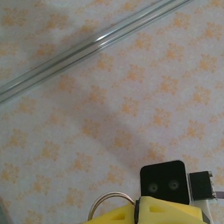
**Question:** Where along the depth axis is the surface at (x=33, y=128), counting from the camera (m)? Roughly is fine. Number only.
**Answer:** 0.67

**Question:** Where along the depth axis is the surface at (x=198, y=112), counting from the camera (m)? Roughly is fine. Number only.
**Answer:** 0.62

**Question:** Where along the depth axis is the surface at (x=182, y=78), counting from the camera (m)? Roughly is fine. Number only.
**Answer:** 0.64

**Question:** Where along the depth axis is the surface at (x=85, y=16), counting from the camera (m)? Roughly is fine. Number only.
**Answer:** 0.57

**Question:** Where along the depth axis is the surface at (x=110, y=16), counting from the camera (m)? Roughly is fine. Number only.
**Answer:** 0.61

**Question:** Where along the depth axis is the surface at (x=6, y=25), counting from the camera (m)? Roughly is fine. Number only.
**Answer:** 0.48

